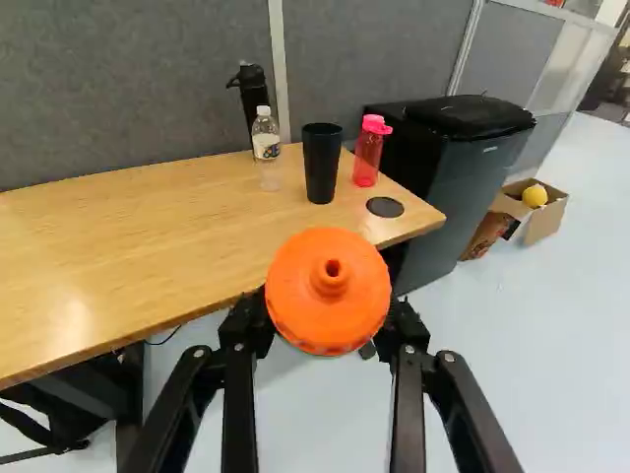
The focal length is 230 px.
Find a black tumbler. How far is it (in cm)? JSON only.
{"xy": [323, 162], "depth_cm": 49.8}
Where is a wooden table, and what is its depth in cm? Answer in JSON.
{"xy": [129, 247], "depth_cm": 45.5}
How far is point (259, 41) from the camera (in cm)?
67.2
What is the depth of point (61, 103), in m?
0.56
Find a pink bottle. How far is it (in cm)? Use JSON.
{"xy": [369, 150], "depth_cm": 57.5}
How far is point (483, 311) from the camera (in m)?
1.15
